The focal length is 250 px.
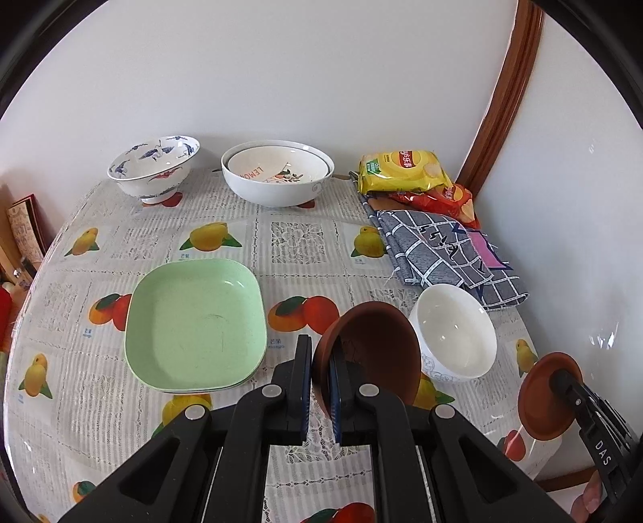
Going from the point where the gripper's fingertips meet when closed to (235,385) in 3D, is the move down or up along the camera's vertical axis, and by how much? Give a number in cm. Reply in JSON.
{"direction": "down", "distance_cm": 5.2}

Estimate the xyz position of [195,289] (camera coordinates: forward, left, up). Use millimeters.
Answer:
(254, 136, -11)

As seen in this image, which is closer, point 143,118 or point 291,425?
point 291,425

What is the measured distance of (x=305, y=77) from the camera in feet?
1.19

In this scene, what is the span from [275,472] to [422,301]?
0.23 m

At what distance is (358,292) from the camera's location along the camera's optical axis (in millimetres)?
320

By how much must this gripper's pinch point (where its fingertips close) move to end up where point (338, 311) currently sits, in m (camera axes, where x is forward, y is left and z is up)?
(0.165, -0.026, -0.003)

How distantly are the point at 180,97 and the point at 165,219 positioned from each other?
26.4cm

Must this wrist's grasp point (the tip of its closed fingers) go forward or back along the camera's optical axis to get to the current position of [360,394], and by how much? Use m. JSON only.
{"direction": "back", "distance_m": 0.055}

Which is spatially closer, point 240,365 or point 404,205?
point 240,365

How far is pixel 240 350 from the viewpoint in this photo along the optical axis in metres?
0.23

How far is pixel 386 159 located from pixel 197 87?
410 mm

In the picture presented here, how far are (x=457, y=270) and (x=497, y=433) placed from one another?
0.25m

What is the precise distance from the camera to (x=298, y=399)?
0.07 metres

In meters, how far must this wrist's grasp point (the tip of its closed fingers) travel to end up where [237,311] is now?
0.15

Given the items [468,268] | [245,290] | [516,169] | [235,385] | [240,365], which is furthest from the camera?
[516,169]

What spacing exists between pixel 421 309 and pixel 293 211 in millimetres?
259

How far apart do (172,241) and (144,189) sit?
0.360ft

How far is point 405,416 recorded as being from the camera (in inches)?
2.50

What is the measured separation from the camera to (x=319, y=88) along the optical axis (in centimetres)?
38.6

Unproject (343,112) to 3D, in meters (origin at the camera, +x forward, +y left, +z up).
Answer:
(0.436, -0.056, 0.354)

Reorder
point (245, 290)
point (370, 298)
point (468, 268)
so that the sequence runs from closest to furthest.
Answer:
point (245, 290), point (370, 298), point (468, 268)

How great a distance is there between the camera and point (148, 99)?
308 millimetres

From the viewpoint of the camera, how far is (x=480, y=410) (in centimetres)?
23.5

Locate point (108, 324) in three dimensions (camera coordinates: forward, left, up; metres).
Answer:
(0.217, 0.254, -0.053)

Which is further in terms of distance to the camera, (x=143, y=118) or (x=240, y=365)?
(x=143, y=118)

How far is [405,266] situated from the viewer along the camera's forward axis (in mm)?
335
